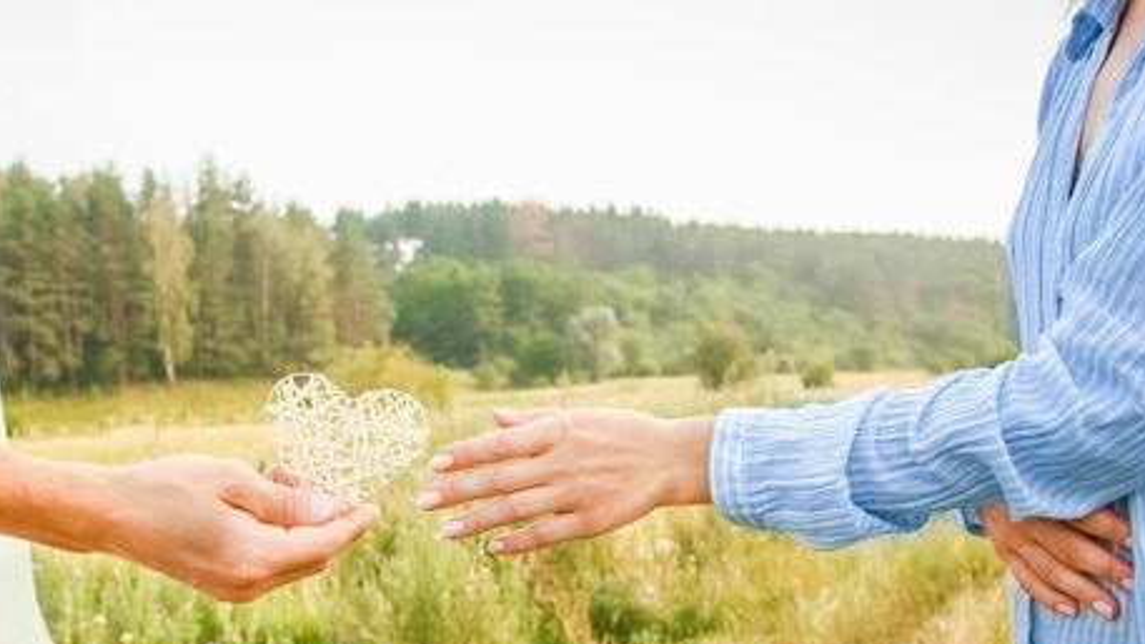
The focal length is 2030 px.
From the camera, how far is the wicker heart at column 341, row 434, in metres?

about 1.231 m

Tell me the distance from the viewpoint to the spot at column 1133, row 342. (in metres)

about 0.998 m

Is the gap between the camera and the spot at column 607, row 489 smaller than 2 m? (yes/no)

yes

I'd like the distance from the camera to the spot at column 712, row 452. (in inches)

about 45.2 in

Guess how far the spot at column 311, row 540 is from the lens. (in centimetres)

about 107.9 cm

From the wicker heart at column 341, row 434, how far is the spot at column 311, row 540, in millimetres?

about 165 mm

